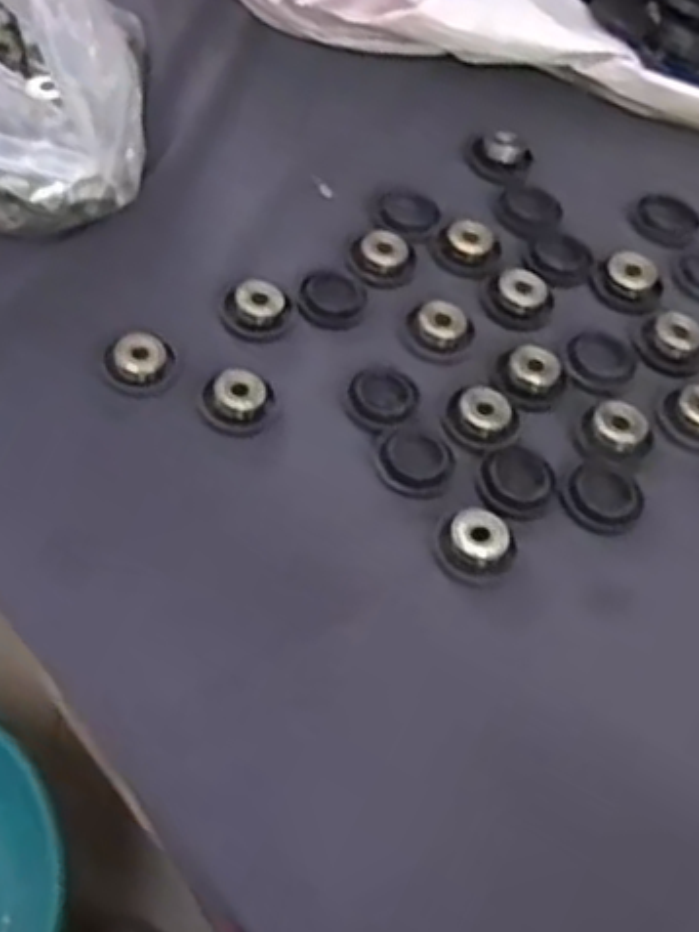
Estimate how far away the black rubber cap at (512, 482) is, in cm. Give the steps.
Opposite edges: (479, 482), (555, 482)
Actual size ≈ 3.1 cm
Apparent size = 555 − 479 = 76 px
Focal length ≈ 1280 px
Depth = focal length × actual size / apparent size = 1280 × 3.1 / 76 = 52.2 cm
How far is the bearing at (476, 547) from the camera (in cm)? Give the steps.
Opposite edges: (437, 543), (515, 544)
Actual size ≈ 3.1 cm
Apparent size = √((515 − 437)² + (544 − 543)²) = 78 px
Depth = focal length × actual size / apparent size = 1280 × 3.1 / 78 = 50.9 cm
